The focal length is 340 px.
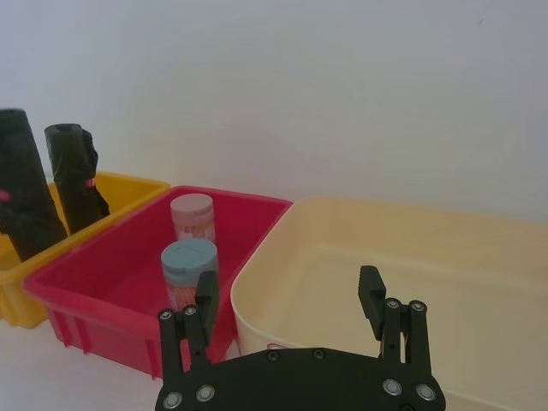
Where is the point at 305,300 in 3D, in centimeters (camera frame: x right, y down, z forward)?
(3.3, 10.5, 36.9)

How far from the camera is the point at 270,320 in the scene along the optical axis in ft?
1.11

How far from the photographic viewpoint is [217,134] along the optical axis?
539mm

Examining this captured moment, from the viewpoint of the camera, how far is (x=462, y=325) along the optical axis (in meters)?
0.34

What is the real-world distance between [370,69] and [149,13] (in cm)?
33.2

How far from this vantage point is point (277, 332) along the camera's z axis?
331 millimetres

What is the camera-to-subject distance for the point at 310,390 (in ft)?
0.33

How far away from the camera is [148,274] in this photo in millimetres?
403

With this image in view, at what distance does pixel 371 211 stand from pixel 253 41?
0.28 metres

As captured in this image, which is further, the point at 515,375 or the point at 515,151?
the point at 515,151

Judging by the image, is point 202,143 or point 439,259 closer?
point 439,259

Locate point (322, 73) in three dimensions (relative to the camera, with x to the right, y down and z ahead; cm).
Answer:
(6.3, -17.7, 44.8)

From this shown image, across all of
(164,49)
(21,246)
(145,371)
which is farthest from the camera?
(164,49)

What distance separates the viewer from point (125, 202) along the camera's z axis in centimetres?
51.5

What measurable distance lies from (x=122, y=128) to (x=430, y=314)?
0.56 meters

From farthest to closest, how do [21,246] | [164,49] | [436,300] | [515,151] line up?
1. [164,49]
2. [515,151]
3. [436,300]
4. [21,246]

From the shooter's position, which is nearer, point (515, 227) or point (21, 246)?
point (21, 246)

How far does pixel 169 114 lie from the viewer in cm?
55.3

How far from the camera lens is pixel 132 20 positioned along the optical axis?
504 mm

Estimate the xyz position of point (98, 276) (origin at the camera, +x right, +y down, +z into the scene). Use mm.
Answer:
(-188, 75, 356)

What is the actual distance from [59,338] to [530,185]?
55.1 cm

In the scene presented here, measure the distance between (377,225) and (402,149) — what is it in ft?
0.37

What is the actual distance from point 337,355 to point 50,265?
0.989ft
